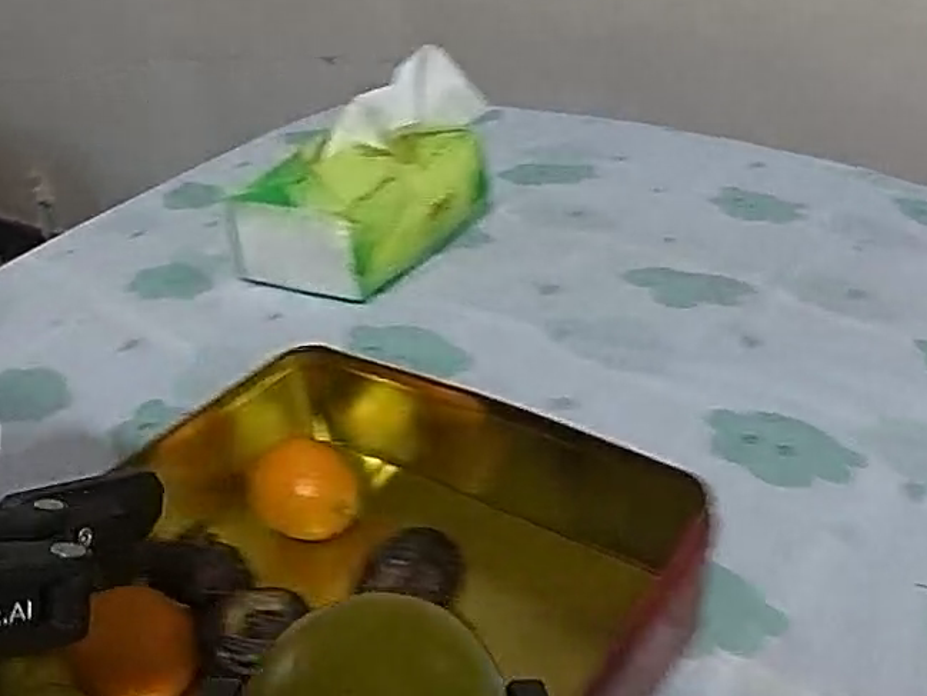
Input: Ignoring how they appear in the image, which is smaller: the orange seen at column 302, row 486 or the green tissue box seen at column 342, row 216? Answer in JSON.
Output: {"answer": "orange"}
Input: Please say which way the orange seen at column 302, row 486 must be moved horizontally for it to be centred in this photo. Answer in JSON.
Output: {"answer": "right"}
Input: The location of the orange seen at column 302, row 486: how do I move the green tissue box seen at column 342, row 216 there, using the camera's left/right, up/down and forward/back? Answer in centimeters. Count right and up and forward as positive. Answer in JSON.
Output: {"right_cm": -0.9, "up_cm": -13.8, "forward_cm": -13.3}
